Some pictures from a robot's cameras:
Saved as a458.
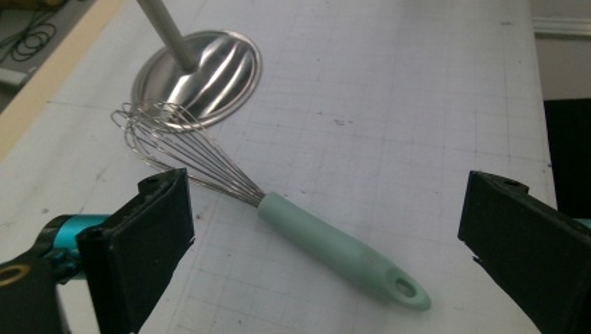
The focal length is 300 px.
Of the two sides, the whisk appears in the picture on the left.
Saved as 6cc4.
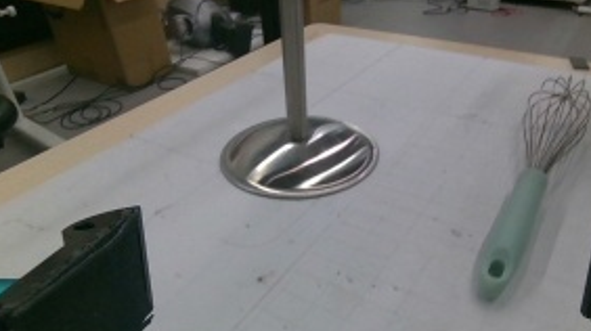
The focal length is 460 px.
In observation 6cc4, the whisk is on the right.
